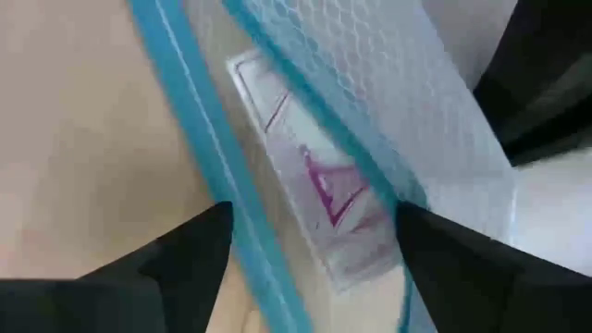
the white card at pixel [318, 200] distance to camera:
122 millimeters
